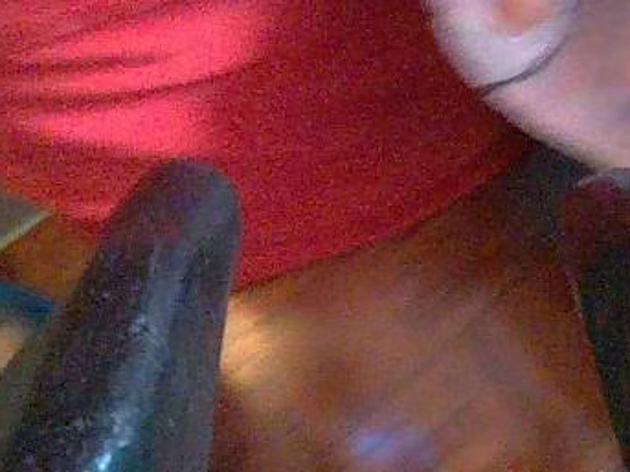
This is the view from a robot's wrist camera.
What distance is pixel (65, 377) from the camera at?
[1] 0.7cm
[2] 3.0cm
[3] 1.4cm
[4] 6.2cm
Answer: 4
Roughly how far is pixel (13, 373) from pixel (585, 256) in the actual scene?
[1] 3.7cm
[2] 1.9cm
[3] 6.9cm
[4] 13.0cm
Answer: 3
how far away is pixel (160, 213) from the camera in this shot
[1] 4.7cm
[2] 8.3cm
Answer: 2
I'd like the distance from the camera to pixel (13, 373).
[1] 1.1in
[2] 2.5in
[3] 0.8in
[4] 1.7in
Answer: 2
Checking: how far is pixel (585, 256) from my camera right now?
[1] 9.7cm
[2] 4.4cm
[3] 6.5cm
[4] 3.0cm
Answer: 1
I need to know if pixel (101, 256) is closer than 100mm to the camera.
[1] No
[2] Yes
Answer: 2
